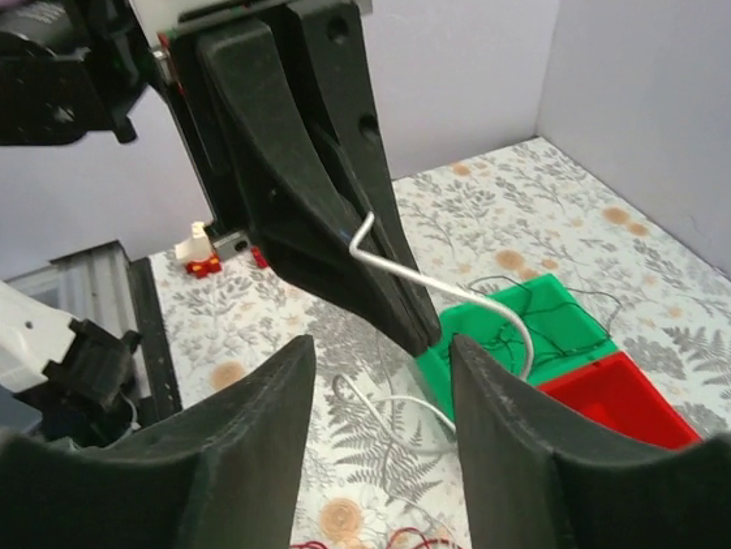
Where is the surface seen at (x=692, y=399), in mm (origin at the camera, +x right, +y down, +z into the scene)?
(362, 138, 545)

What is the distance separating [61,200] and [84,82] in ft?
1.802

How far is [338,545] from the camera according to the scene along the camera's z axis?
46.5 centimetres

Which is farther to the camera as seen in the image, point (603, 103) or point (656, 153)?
point (603, 103)

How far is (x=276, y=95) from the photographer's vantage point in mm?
164

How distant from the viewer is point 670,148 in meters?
0.687

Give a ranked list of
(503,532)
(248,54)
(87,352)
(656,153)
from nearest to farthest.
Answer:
(503,532), (248,54), (87,352), (656,153)

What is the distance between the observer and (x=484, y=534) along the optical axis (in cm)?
10.0

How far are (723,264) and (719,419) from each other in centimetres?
24.3

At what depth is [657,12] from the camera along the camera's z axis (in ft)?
2.101

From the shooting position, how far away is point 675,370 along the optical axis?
57.2 centimetres

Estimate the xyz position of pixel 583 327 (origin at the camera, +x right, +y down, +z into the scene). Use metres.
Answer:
(0.232, 0.057, 0.534)

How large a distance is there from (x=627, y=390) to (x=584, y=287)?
20.5 centimetres

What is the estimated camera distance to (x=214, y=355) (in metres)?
0.625

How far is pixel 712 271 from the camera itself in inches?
26.60

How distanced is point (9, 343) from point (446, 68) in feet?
2.246

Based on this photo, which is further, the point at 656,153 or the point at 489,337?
the point at 656,153

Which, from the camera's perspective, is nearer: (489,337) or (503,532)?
(503,532)

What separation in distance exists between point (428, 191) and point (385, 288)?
0.676 meters

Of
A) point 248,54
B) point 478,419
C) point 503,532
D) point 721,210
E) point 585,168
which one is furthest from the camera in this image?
point 585,168

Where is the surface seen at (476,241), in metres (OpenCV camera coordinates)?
(0.162, -0.047, 0.741)

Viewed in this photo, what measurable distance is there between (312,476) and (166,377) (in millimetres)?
221

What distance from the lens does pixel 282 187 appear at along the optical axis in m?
0.171
